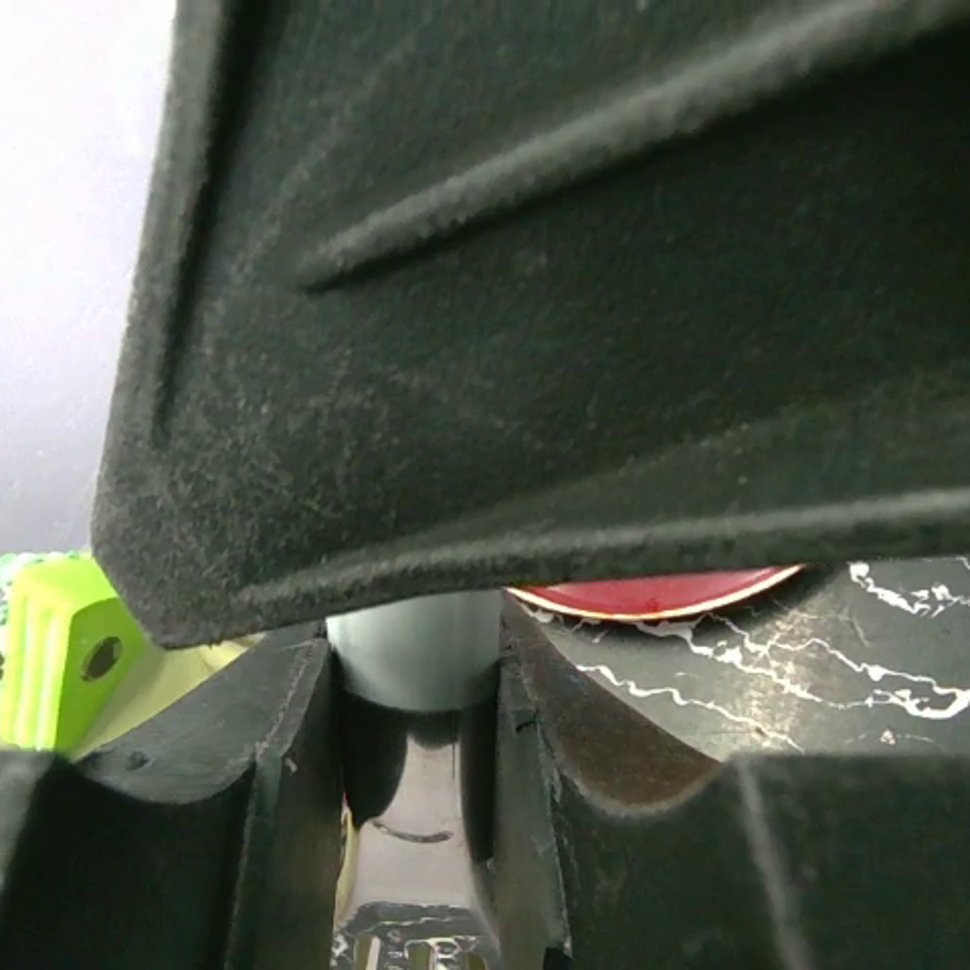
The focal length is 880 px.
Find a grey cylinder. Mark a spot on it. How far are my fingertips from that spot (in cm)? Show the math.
Where the fingertips would meet: at (416, 598), depth ≈ 14.9 cm
Grey cylinder: at (413, 645), depth ≈ 10.6 cm
Ahead = object depth − fingertip depth = 10.6 − 14.9 = -4.3 cm
Right of the fingertips ≈ 0.0 cm
Down from the fingertips ≈ 0.1 cm
Distance = √(ahead² + right² + down²) = √((-4.3)² + 0.0² + 0.1²) = 4.3 cm
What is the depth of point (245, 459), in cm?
6.2
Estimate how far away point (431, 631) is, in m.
0.11
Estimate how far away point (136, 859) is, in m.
0.05
